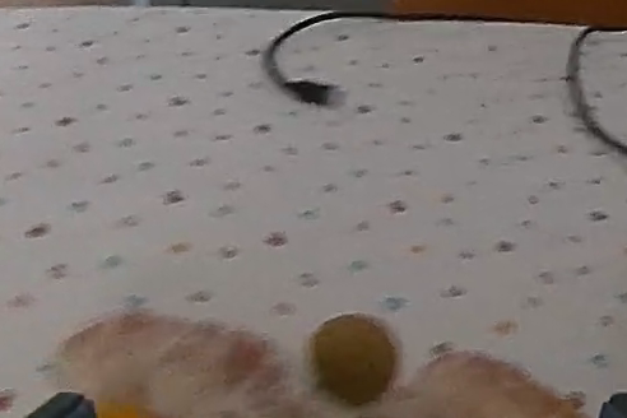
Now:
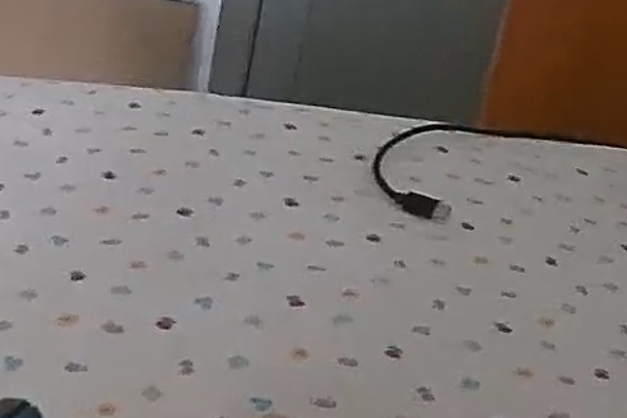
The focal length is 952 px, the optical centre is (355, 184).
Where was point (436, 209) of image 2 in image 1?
[331, 95]
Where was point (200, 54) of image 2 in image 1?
out of view
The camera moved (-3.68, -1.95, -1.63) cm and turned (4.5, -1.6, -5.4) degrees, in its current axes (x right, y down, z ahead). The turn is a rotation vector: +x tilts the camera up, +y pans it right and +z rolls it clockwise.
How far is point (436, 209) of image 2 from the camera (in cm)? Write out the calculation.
Match in image 1: (331, 95)
Lens distortion: small
Without the rotation = (331, 95) rotated by (-4.5, 1.6, 5.4) degrees = (363, 169)
Parallax in x = 363 − 436 = -73 px
Pixels from centre = 363 − 355 = 8 px
Depth = (focal length × move right − pixels from centre × move ahead) / parallax = (952 × (-3.68) − 8 × (-1.63)) / (-73) = (-3503.36 − (-13.04)) / (-73) = -3490.32 / (-73) = 47.8 cm
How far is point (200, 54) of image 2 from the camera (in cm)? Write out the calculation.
Match in image 1: out of view, so can't triangulate
Estimated depth ≈ 176.0 cm
